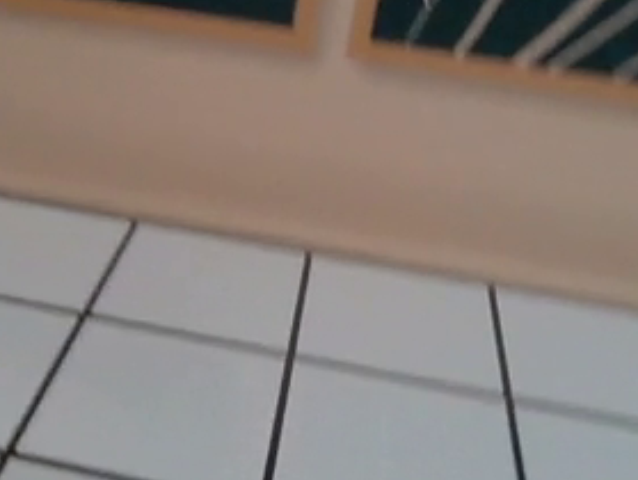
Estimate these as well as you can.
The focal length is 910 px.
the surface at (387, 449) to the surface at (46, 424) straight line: 14.0 centimeters.
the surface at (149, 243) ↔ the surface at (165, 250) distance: 1.0 centimeters.
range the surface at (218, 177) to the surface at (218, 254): 6.2 centimeters.
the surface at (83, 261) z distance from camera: 46.4 centimeters.
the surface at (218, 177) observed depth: 53.6 centimeters.
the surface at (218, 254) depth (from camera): 49.4 centimeters.
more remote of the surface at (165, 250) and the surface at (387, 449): The surface at (165, 250).
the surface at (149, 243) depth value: 49.2 centimeters.
